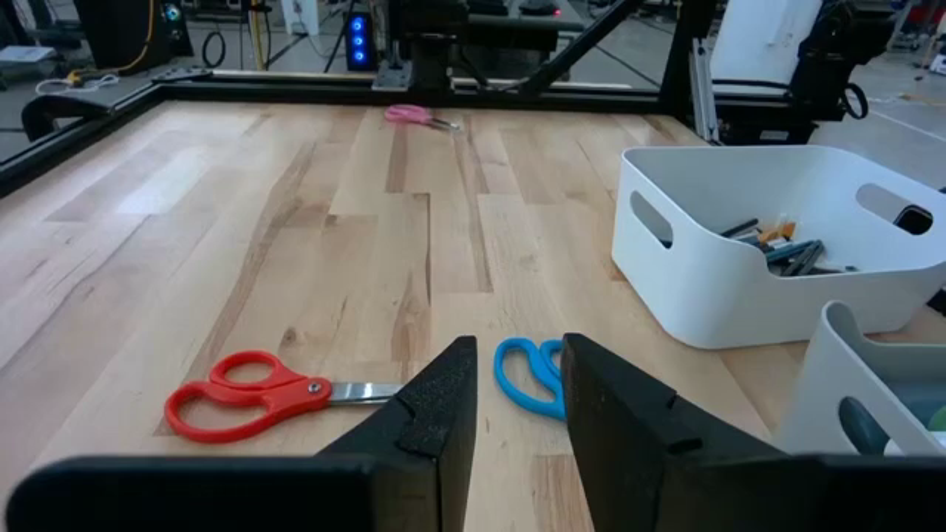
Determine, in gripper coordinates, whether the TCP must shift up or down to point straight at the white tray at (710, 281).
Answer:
down
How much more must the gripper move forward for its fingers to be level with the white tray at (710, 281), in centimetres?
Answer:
15.0
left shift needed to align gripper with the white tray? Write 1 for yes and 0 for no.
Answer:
0
